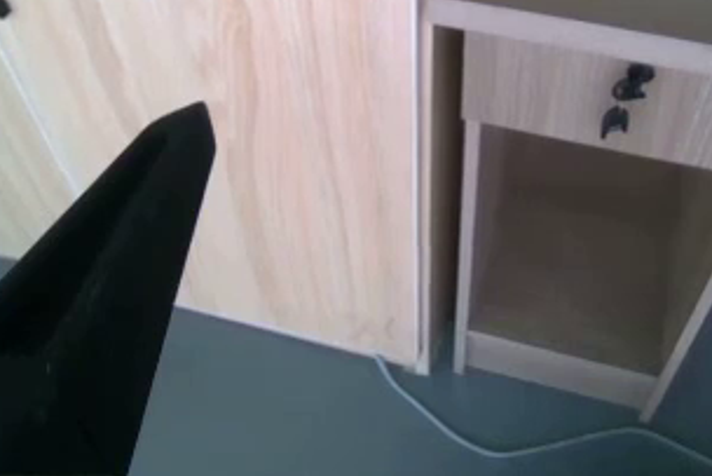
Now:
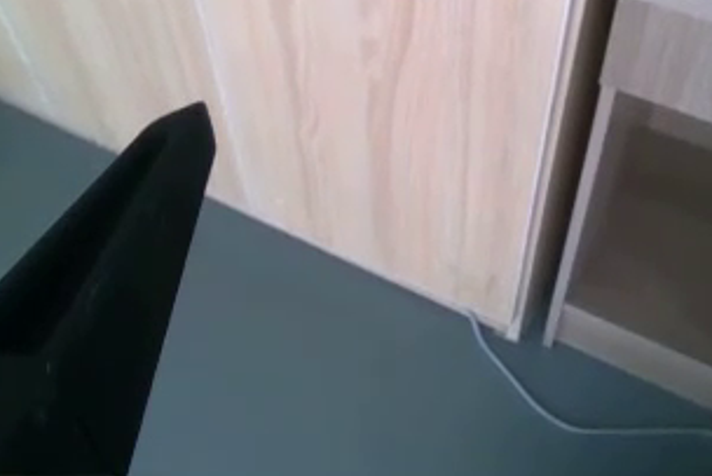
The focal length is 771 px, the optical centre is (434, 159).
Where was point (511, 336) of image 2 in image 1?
[421, 370]
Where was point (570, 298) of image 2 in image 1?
[473, 326]
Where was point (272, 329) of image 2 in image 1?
[169, 412]
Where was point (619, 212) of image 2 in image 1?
[509, 225]
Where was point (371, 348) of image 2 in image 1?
[278, 411]
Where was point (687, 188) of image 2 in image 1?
[572, 189]
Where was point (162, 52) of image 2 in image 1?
out of view
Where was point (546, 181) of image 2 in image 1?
[427, 220]
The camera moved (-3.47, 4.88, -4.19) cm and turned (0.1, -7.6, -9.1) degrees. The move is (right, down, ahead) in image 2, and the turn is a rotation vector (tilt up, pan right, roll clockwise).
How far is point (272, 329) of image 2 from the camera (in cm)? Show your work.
In image 1: (169, 412)
Lens distortion: small
With the camera's turn undone = (169, 412) rotated by (-0.1, 7.6, 9.1) degrees = (244, 368)
Disparity in y = 368 − 329 = 39 px
Pixels from centre = 368 − 159 = 209 px
Depth = (focal length × move down − pixels from centre × move ahead) ÷ disparity = (771 × 4.88 − 209 × (-4.19)) ÷ 39 = (3762.48 − (-875.71)) ÷ 39 = 4638.19 ÷ 39 = 118.9 cm
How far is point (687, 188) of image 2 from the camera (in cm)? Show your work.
In image 1: (572, 189)
Lens distortion: small
With the camera's turn undone = (572, 189) rotated by (-0.1, 7.6, 9.1) degrees = (673, 222)
Disparity in y = 222 − 188 = 34 px
Pixels from centre = 222 − 159 = 63 px
Depth = (focal length × move down − pixels from centre × move ahead) ÷ disparity = (771 × 4.88 − 63 × (-4.19)) ÷ 34 = (3762.48 − (-263.97)) ÷ 34 = 4026.45 ÷ 34 = 118.4 cm
